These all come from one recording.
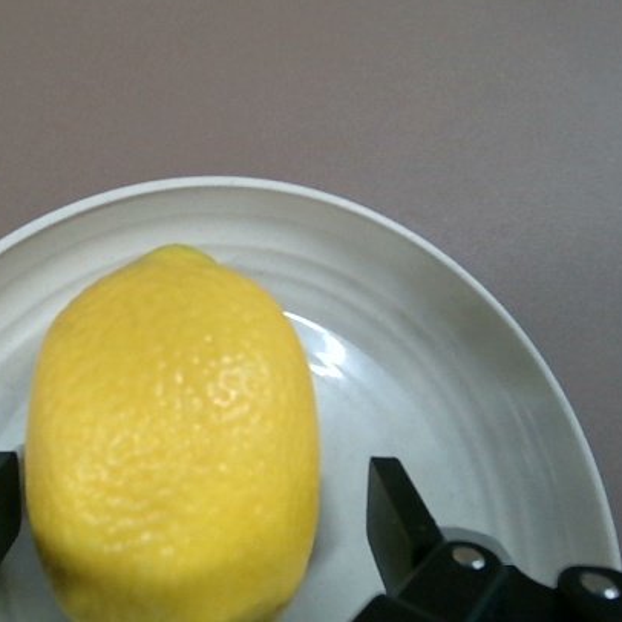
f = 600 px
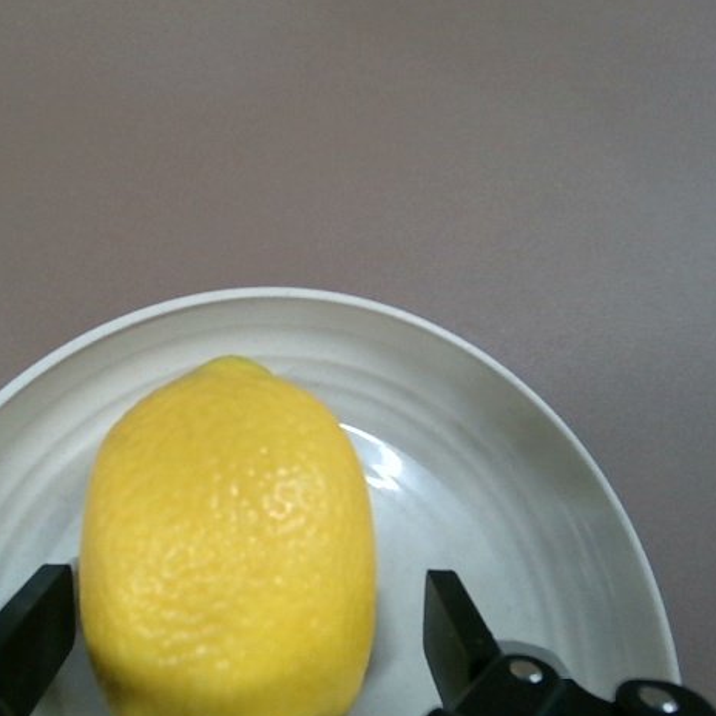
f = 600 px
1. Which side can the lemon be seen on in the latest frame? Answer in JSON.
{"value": "left"}
